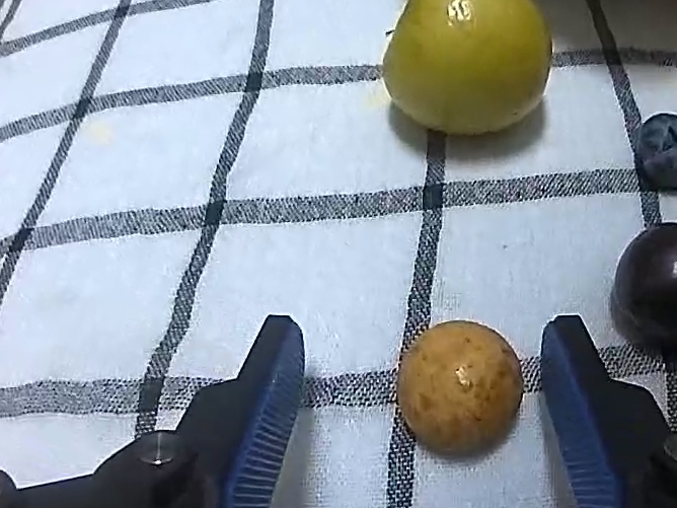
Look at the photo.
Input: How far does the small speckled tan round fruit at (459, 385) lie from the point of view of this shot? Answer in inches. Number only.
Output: 4.5
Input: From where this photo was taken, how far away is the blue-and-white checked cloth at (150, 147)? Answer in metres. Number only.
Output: 0.179
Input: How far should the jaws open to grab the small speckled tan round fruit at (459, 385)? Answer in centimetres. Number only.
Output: 2.5
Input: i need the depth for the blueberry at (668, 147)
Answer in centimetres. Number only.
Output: 16.4
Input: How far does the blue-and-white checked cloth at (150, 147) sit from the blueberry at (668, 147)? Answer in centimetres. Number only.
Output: 15.3
